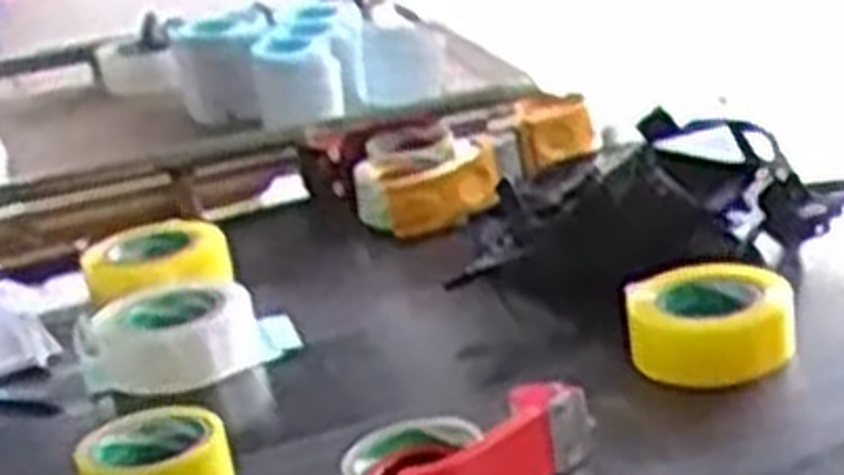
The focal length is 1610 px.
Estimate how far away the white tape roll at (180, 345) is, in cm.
124.6
